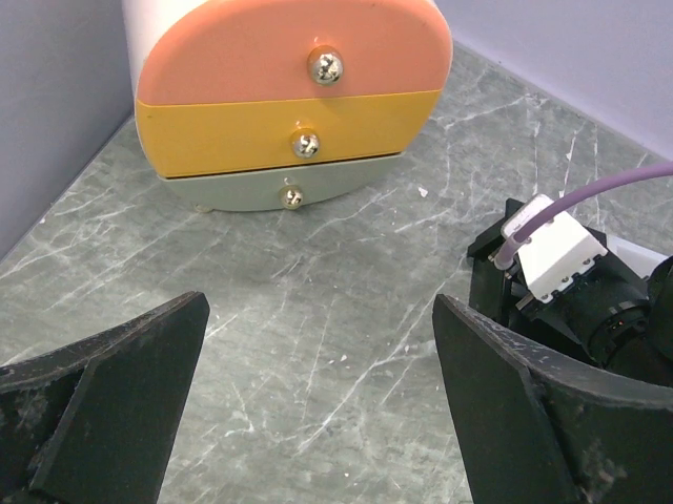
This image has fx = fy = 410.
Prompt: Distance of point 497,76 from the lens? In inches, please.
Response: 24 in

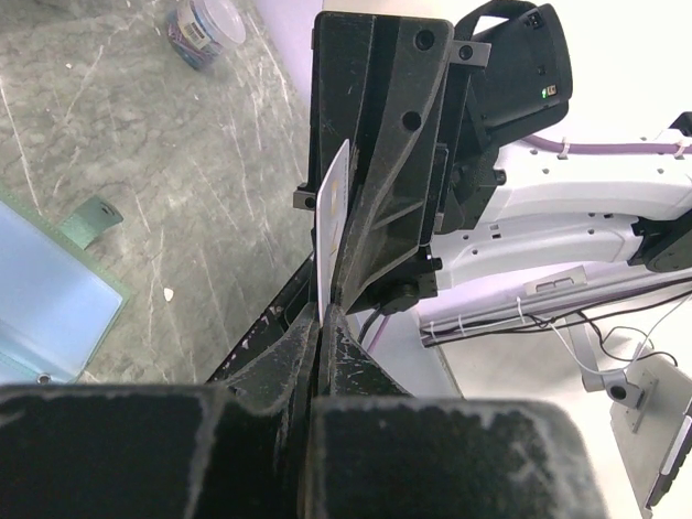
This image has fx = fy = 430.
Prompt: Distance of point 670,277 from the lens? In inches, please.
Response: 27 in

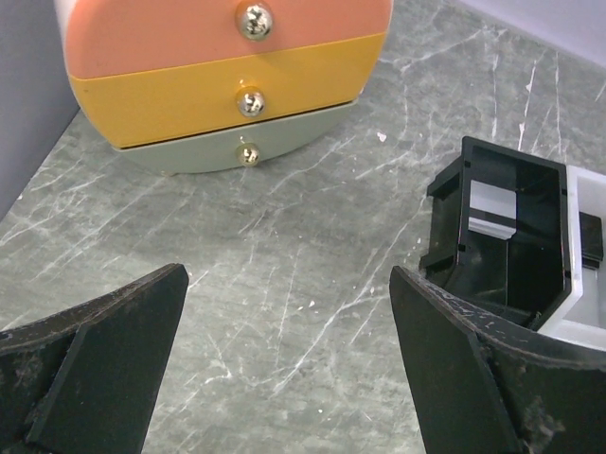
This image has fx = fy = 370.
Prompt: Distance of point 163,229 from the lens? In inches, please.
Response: 15 in

